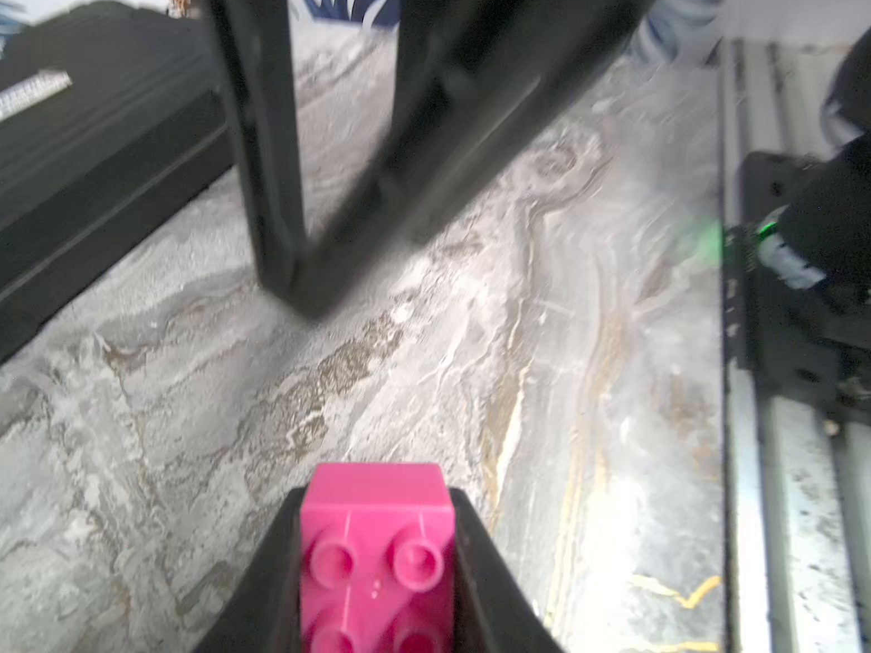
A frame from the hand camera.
the pink brick located at (379, 514) distance from fingertips (cm): 2.8
